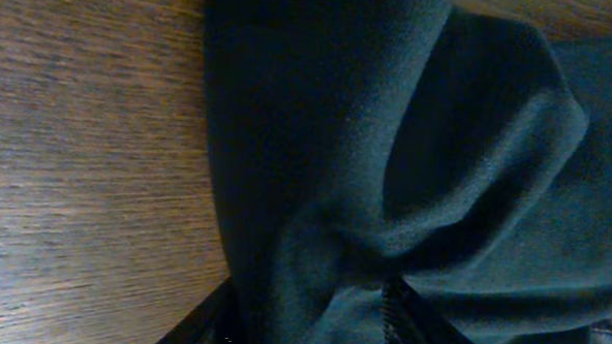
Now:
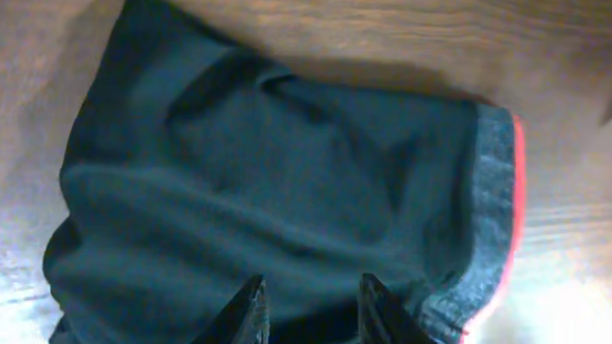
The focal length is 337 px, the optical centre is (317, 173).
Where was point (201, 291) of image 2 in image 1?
out of view
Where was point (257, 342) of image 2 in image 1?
on the gripper
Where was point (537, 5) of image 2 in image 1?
out of view
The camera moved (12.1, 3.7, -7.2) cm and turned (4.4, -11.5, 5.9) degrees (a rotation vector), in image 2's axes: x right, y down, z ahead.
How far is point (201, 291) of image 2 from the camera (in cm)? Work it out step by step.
Same point in image 1: out of view, so can't triangulate
Depth ≈ 20.2 cm
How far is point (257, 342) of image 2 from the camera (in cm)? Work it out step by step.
Same point in image 1: it moves with the camera, so can't triangulate
Depth ≈ 8.2 cm
